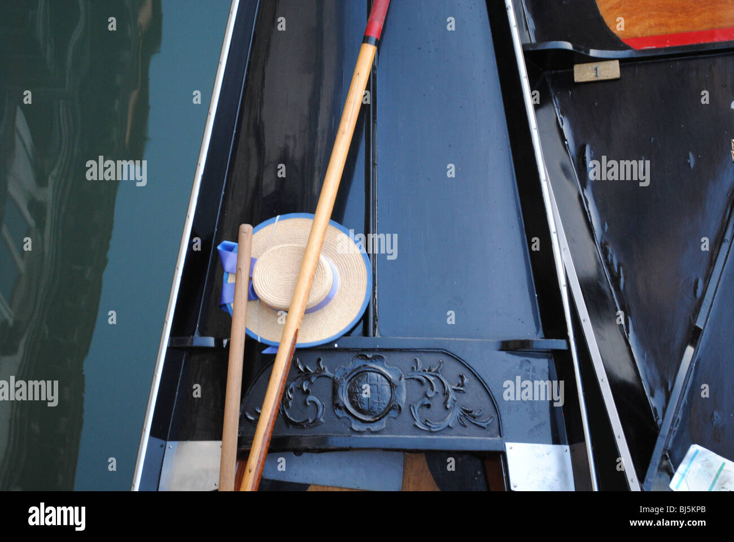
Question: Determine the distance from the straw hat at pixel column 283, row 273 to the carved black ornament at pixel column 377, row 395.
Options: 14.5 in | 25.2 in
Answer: 14.5 in

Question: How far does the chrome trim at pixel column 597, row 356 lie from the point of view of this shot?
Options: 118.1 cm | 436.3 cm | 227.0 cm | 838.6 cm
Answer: 227.0 cm

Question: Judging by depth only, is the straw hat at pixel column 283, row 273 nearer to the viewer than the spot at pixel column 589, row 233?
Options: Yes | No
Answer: Yes

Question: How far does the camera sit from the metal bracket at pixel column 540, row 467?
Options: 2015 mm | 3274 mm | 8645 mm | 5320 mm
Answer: 2015 mm

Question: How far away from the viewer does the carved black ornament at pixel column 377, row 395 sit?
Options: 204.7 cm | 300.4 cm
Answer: 204.7 cm

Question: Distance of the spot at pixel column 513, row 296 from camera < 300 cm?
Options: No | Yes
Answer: Yes

